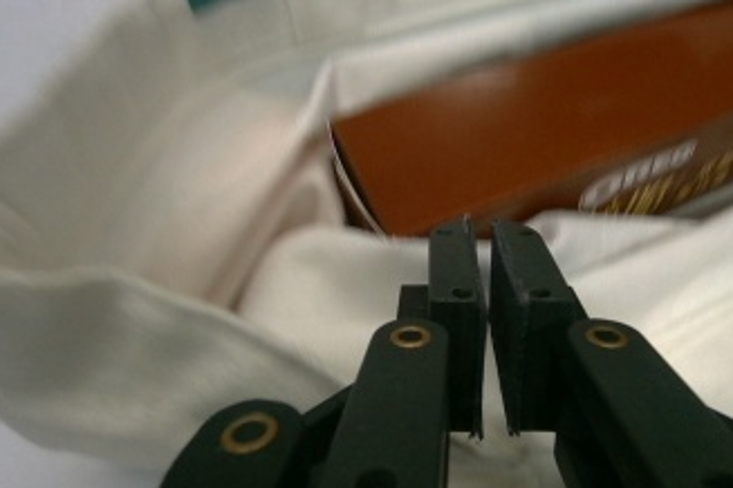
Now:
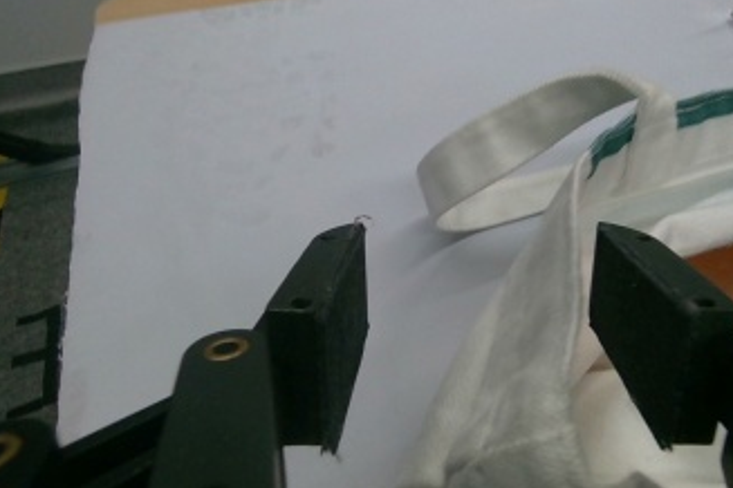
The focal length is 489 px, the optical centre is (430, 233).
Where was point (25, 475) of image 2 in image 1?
on the gripper
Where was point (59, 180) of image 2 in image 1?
out of view
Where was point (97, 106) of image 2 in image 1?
out of view
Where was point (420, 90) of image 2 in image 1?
hidden
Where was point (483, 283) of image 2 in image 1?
hidden
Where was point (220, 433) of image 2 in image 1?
on the gripper
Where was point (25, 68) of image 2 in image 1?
out of view
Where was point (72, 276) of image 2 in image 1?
out of view
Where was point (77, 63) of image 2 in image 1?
out of view
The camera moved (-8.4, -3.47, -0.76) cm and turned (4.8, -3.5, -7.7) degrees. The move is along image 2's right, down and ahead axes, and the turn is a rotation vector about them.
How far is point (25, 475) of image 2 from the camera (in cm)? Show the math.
Same point in image 1: it moves with the camera, so can't triangulate
Depth ~ 4.9 cm
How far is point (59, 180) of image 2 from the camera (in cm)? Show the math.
Same point in image 1: out of view, so can't triangulate
Depth ~ 111.5 cm
